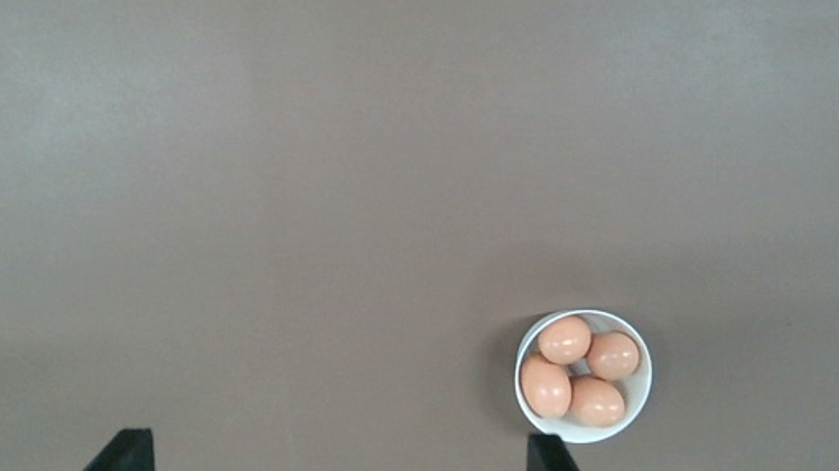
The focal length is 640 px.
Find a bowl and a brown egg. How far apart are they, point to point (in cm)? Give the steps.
Bowl: at (601, 320), depth ≈ 56.2 cm
Brown egg: at (565, 340), depth ≈ 53.7 cm
Difference across the image ≈ 4.1 cm
Depth difference = 56.2 - 53.7 = 2.5 cm
Distance = sqrt(difference across the image^2 + depth difference^2) = sqrt(4.1^2 + 2.5^2) = 4.8 cm
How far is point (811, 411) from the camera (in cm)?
59.6
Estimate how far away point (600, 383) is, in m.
0.548
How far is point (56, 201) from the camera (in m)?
0.564
